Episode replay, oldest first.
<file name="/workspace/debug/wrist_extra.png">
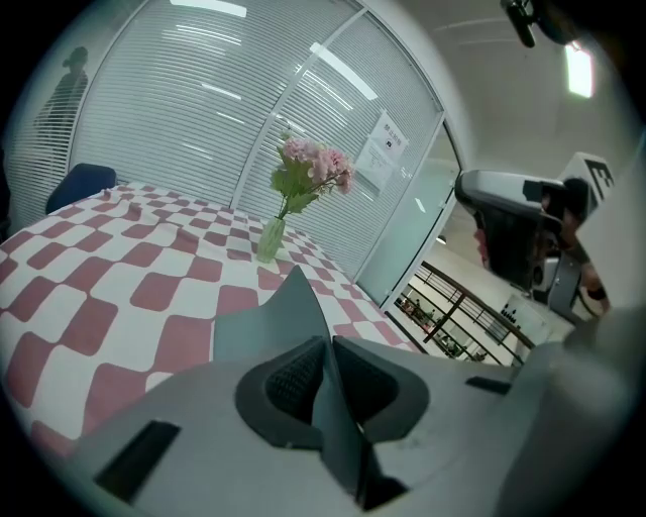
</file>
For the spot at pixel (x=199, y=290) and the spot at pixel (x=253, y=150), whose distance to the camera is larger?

the spot at pixel (x=253, y=150)

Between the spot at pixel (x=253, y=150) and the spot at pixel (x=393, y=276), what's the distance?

approx. 203.0 centimeters

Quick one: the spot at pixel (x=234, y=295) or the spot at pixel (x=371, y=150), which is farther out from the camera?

the spot at pixel (x=371, y=150)

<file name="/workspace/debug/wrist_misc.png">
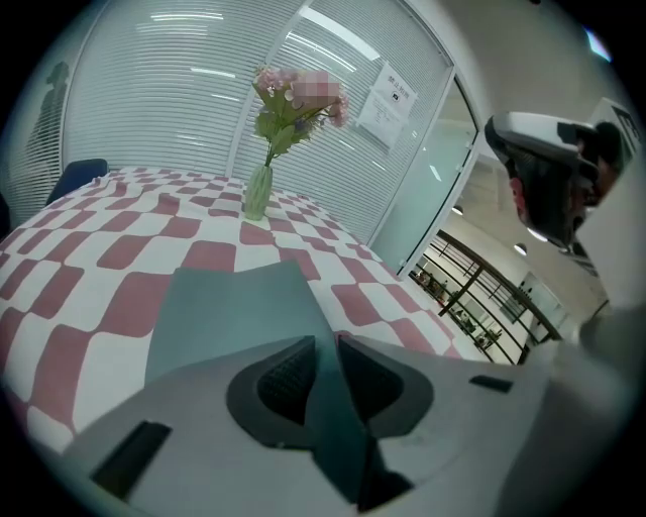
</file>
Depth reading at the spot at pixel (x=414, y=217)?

approx. 152.5 centimeters

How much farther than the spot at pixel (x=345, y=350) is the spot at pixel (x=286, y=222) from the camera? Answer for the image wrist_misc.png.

approx. 30.4 centimeters

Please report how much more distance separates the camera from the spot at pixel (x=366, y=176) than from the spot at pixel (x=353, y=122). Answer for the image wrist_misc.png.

approx. 23.9 centimeters

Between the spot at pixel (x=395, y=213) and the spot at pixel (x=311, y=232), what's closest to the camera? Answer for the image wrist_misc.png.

the spot at pixel (x=311, y=232)

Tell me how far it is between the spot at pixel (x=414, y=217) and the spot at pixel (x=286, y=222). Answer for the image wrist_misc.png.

approx. 162.3 centimeters

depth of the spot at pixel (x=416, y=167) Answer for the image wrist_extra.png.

approx. 106.4 centimeters

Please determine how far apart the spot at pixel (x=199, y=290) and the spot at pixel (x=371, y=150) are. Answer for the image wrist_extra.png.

approx. 110.7 centimeters

